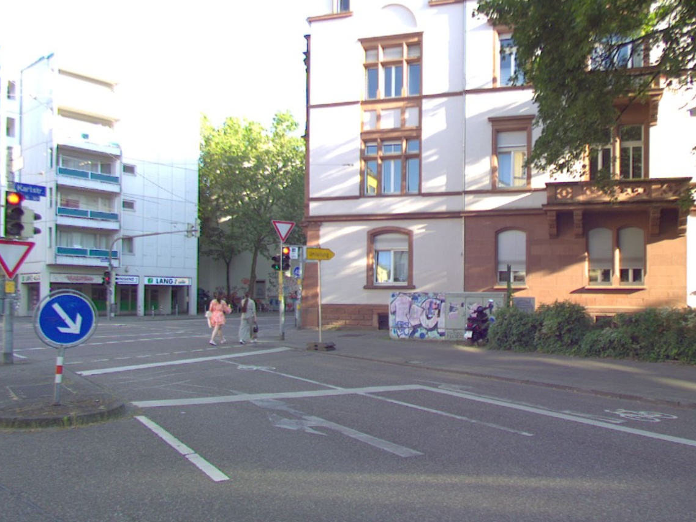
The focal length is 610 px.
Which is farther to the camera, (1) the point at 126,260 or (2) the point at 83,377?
(1) the point at 126,260

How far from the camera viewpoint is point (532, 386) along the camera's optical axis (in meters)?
11.0

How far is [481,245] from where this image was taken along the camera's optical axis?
24.3m

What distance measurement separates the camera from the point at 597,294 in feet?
73.4

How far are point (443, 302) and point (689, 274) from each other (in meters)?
9.45

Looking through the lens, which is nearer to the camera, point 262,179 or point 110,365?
point 110,365

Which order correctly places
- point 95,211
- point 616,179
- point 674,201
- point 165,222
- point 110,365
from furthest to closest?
point 165,222 → point 95,211 → point 674,201 → point 616,179 → point 110,365

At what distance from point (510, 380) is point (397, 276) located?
591 inches

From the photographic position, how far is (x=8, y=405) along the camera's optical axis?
25.4 feet

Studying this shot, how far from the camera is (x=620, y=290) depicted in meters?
22.0

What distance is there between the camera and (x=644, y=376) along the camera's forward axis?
11.3 meters

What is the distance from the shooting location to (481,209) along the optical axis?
24.4 metres

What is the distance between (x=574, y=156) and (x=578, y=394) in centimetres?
1091

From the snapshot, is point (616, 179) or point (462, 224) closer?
point (616, 179)

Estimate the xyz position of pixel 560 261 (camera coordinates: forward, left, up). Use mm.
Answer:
(23004, -8311, 4)

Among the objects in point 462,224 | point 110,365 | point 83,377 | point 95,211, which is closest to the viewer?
point 83,377

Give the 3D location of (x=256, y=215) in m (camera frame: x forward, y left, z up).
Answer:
(70.16, 9.93, 4.91)

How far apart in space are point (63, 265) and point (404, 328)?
110ft

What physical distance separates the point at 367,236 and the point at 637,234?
10.9 meters

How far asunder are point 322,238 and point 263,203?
143 ft

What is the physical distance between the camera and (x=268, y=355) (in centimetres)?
1747

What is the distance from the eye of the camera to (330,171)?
2726 centimetres

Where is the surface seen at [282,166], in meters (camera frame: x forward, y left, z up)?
(59.05, 5.96, 8.53)
